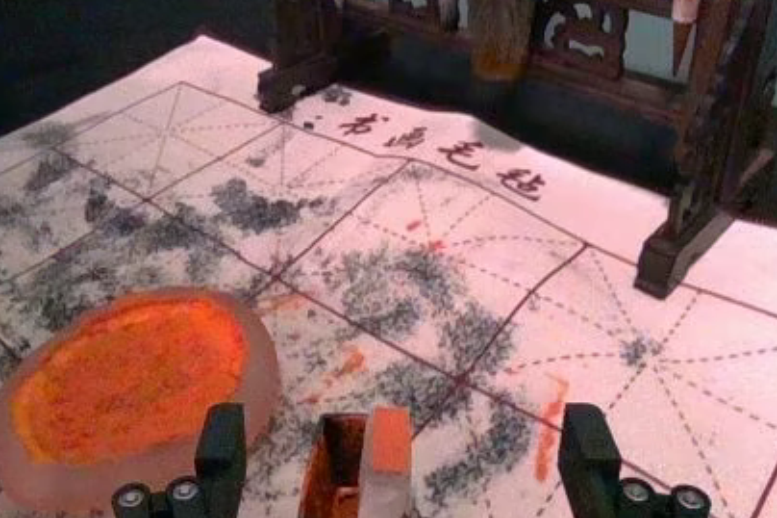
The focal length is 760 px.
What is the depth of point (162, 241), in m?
0.36
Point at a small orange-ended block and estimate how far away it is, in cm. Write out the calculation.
Pixel: (387, 428)
Opposite edges: (360, 472), (410, 475)
Apparent size = sqrt((410 - 360)**2 + (475 - 472)**2) = 50 px
True size ~ 1.1 cm
Distance = focal length * true size / apparent size = 760 * 1.1 / 50 = 16.7 cm
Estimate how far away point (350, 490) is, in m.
0.23
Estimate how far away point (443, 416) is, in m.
0.26
